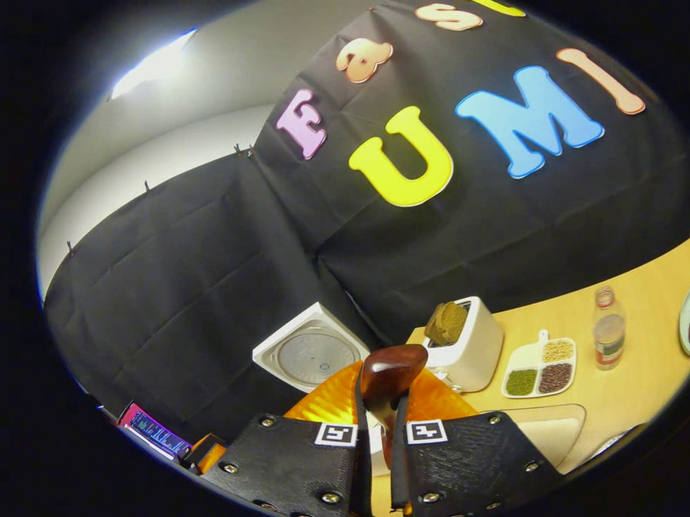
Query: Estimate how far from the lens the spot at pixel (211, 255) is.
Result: 40.8 inches
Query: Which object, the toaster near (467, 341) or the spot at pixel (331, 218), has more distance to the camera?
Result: the spot at pixel (331, 218)
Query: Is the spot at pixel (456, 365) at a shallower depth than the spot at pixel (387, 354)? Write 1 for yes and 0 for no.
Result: 0
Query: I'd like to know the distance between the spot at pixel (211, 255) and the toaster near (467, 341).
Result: 45.1 inches
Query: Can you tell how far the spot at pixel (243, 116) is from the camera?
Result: 71.5 inches
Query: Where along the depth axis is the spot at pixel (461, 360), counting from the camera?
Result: 14.0 inches
